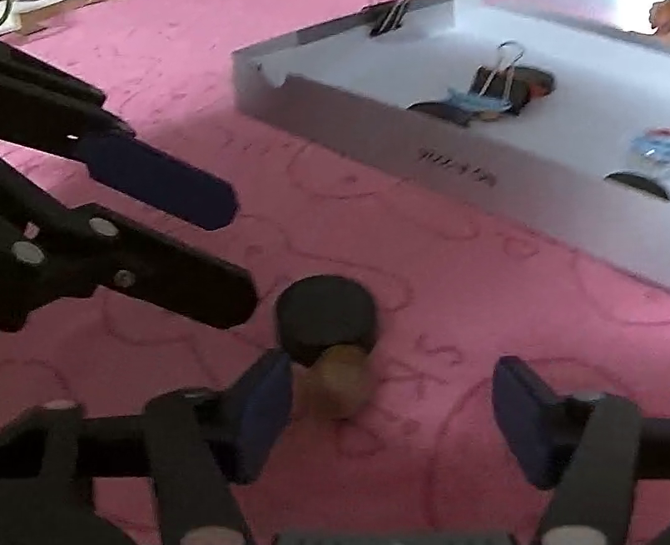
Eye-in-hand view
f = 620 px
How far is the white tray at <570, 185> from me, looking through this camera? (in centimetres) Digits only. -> 21.8
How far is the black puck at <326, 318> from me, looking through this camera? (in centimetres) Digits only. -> 19.3
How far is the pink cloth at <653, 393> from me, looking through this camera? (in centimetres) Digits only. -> 17.6
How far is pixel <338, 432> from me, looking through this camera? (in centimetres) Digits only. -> 17.3
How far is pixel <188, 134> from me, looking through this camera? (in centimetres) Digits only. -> 32.1
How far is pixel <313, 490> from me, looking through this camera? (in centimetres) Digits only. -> 15.8
